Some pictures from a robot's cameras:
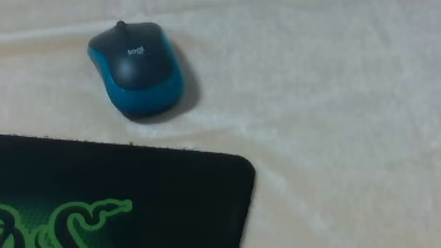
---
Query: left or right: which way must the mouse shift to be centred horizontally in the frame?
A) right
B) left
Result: A) right
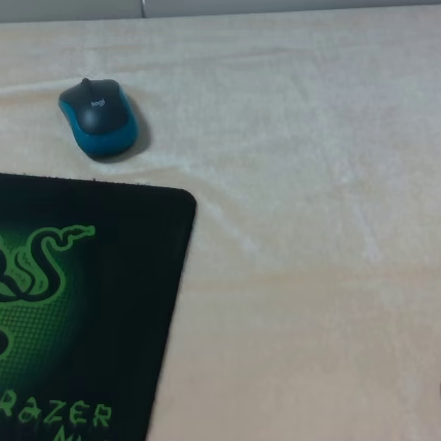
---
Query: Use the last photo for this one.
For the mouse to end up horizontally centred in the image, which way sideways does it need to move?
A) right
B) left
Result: A) right
